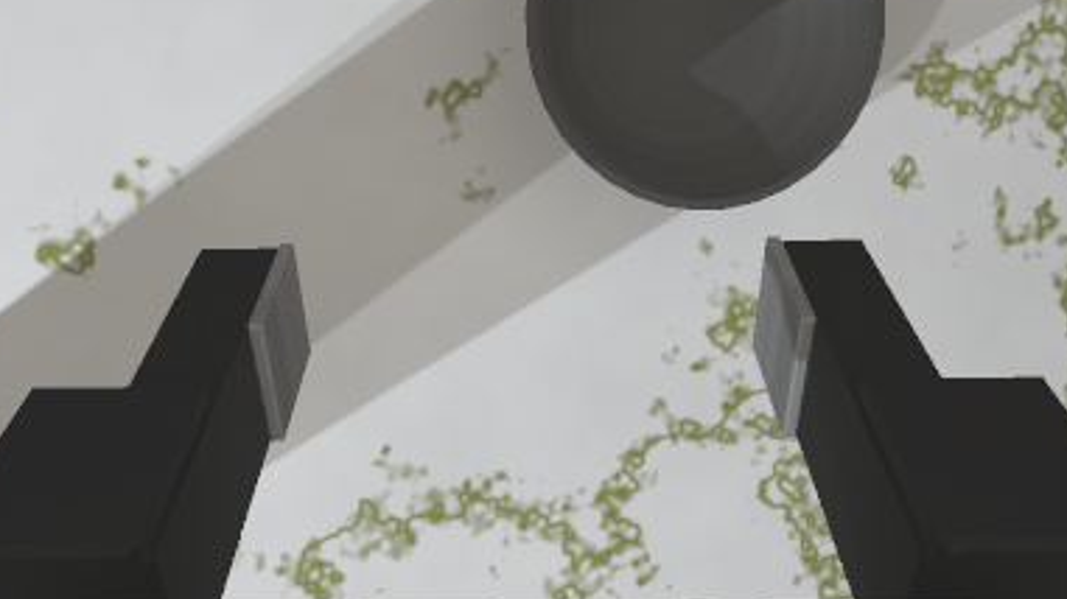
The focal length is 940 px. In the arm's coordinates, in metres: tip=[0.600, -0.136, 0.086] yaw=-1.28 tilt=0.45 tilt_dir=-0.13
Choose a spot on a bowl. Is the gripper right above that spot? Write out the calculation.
Bowl: pixel (704, 18)
Spot straight below the gripper: (449, 205)
Error right in the image ≈ 0.080 m
Error up in the image ≈ 0.055 m
Image right, in the arm's axes = (cos(yaw), sin(yaw)) = (cos(-1.28), sin(-1.28)) = (0.287, -0.958)
Image up, in the arm's axes = (-sin(yaw), cos(yaw)) = (0.958, 0.287)
Move = error right · image right + error up · image up = 0.080 · (0.287, -0.958) + 0.055 · (0.958, 0.287) = (0.076, -0.061) m
New position = tip + move = (0.600, -0.136) + (0.076, -0.061) = (0.676, -0.197) m
Distance to move = √(0.076² + (-0.061)²) = 0.097 m
Lined up (within 0.02 m)? 0.097 ≥ 0.02, so no
